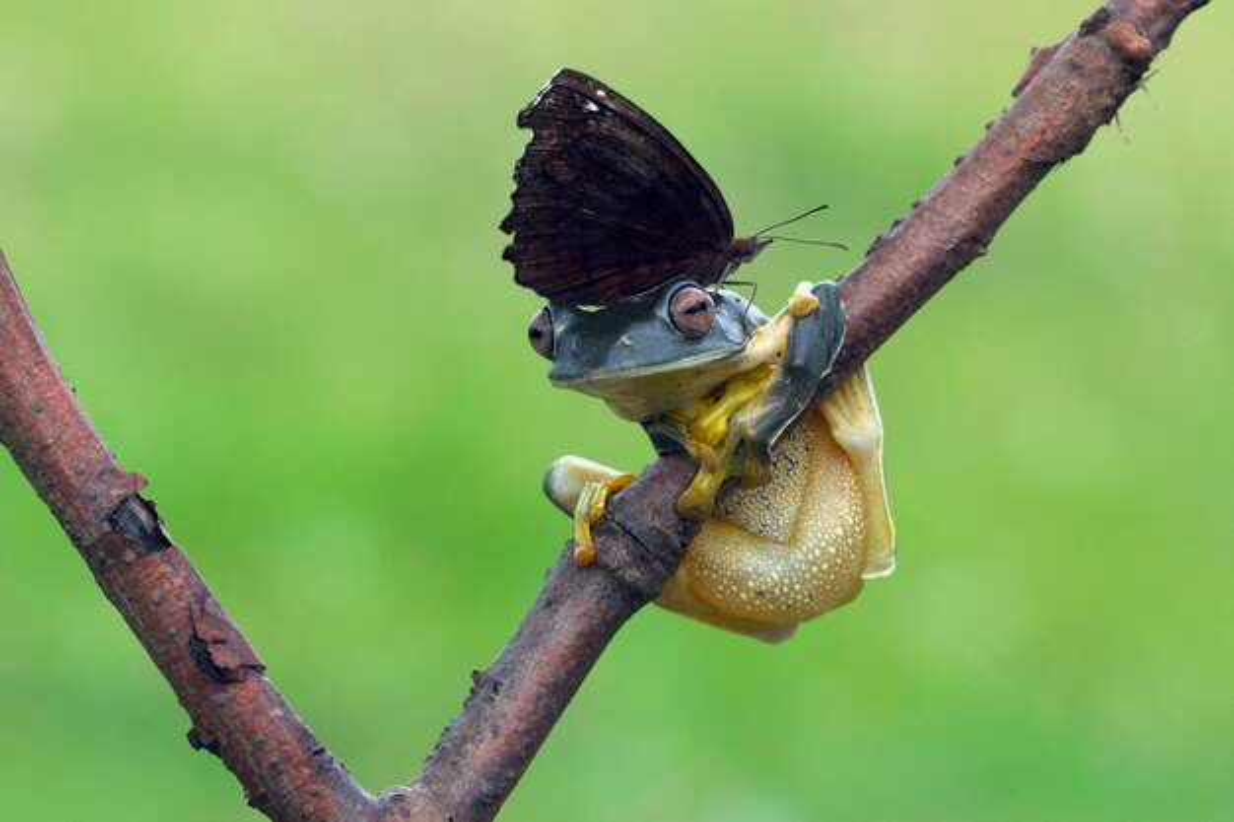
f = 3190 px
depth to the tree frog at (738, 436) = 39.3 centimeters.
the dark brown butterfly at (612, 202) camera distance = 38.4 centimeters.
